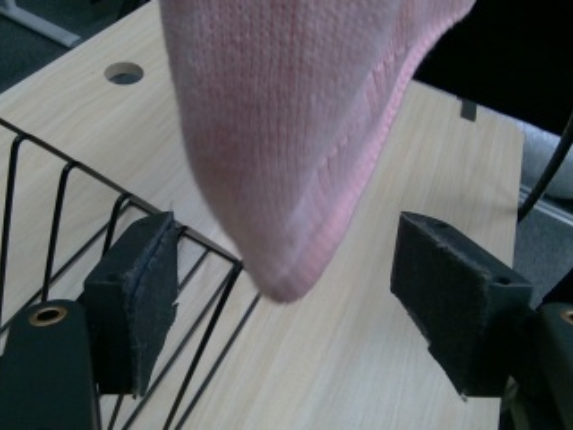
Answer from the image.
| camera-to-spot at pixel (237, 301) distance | 35 cm |
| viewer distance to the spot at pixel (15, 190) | 36 cm |
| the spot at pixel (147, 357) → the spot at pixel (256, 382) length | 26 cm |
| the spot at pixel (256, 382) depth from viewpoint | 31 cm |
